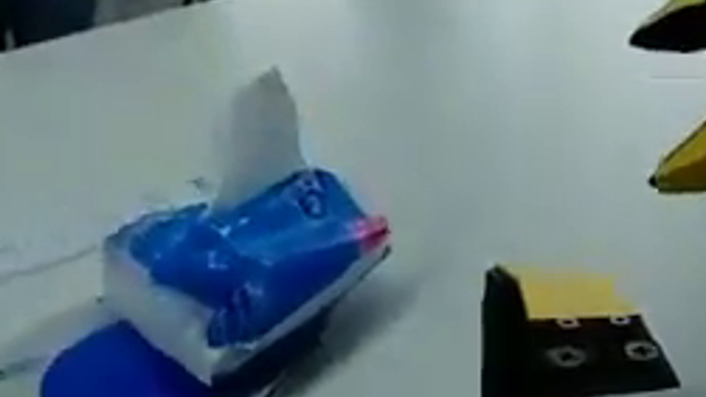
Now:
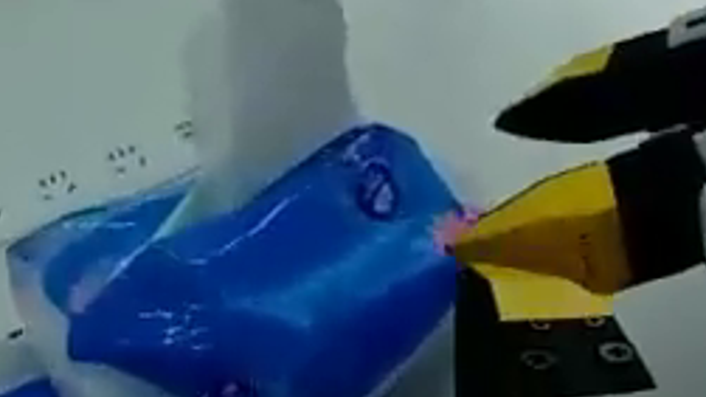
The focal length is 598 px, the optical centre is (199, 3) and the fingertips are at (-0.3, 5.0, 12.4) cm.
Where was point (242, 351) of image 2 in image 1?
[242, 272]
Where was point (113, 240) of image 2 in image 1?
[179, 222]
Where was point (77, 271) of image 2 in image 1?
[154, 241]
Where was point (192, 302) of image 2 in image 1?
[220, 247]
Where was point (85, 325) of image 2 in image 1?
[163, 264]
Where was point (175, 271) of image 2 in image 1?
[211, 234]
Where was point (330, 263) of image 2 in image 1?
[284, 232]
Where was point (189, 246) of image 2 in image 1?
[218, 222]
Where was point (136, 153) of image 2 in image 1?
[161, 198]
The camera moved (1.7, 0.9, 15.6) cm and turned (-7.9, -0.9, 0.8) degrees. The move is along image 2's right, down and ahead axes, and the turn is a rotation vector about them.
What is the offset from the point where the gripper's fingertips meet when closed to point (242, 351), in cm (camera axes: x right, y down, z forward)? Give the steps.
Same point in image 1: (242, 272)
Lens distortion: large, but it has little effect on this depth
With the camera's turn undone = (242, 272) rotated by (7.9, 0.9, -0.8) degrees = (252, 178)
Disparity in y = 178 - 351 = -173 px
Pixels from centre = 178 - 3 = 175 px
Depth = (focal length * move down - pixels from centre * move ahead) / disparity = (598 * 0.9 - 175 * 15.6) / (-173) = (538.2 - 2730) / (-173) = -2191.8 / (-173) = 12.7 cm
Right of the camera ~ 1.1 cm
Down from the camera ~ 8.4 cm
From the fingertips = (right, down, depth) - fingertips = (1.1, 8.4, 12.7) - (-0.3, 5.0, 12.4) = (1.4, 3.4, 0.3) cm
Would closing now pinch that exact spot? no
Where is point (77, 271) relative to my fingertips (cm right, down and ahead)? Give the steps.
Same point in image 1: (154, 241)
Lens distortion: large, but it has little effect on this depth
With the camera's turn undone = (154, 241) rotated by (7.9, 0.9, -0.8) degrees = (168, 150)
Disparity in y = 150 - 271 = -121 px
Pixels from centre = 150 - 3 = 147 px
Depth = (focal length * move down - pixels from centre * move ahead) / disparity = (598 * 0.9 - 147 * 15.6) / (-121) = (538.2 - 2293.2) / (-121) = -1755 / (-121) = 14.5 cm
Right of the camera ~ -3.2 cm
Down from the camera ~ 7.1 cm
From the fingertips = (right, down, depth) - fingertips = (-3.2, 7.1, 14.5) - (-0.3, 5.0, 12.4) = (-2.9, 2.1, 2.1) cm
Would closing now pinch that exact spot? no
